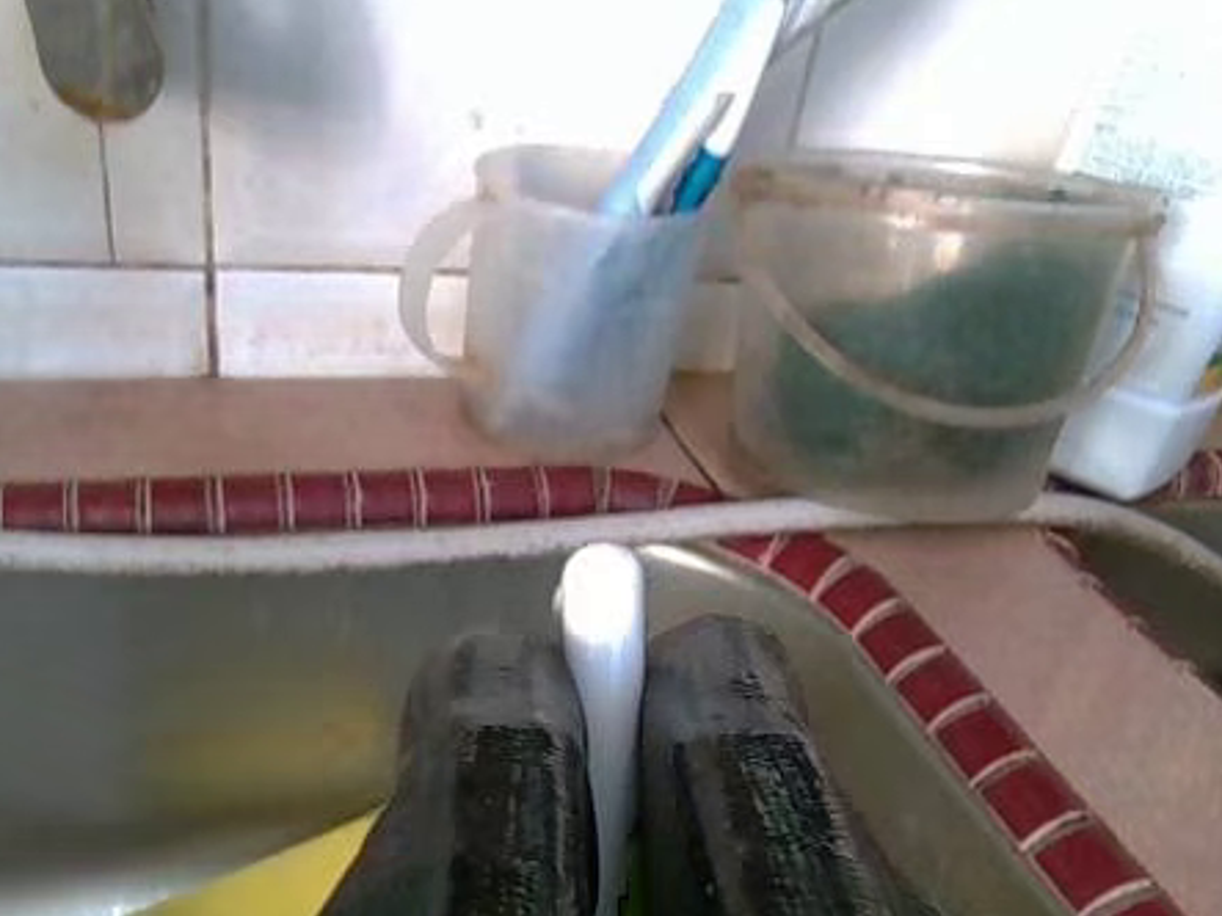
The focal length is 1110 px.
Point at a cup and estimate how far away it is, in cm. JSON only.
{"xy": [575, 288], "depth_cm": 31.7}
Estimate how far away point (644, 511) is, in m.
0.33
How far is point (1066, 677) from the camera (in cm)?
29.0
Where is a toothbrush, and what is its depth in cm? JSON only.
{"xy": [599, 602], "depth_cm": 9.3}
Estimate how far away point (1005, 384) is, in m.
0.31
